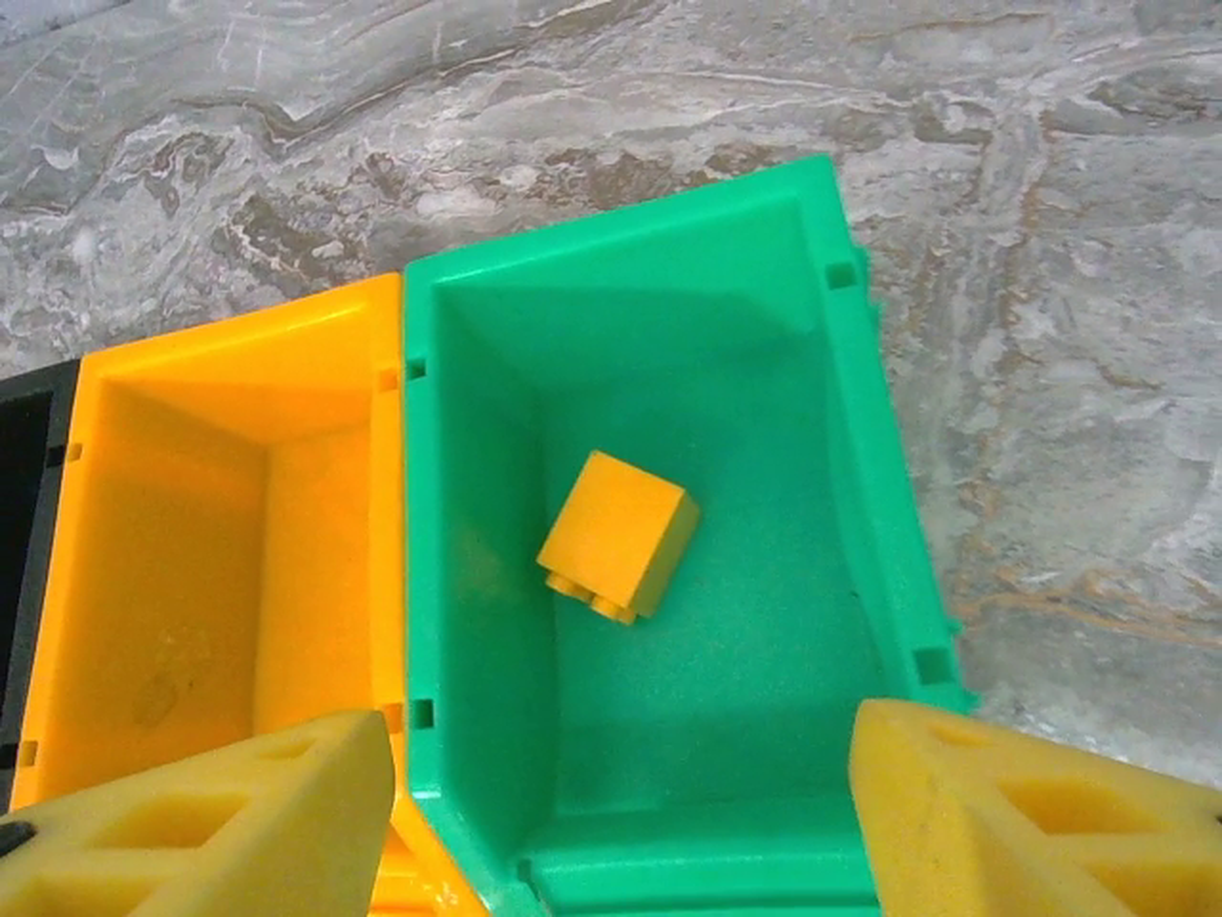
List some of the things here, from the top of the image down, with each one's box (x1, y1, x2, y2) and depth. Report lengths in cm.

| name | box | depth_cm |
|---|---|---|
| green plastic bin | [407, 159, 970, 917] | 24.9 |
| orange plastic bin | [11, 275, 481, 913] | 26.2 |
| yellow toy block | [538, 451, 699, 625] | 21.8 |

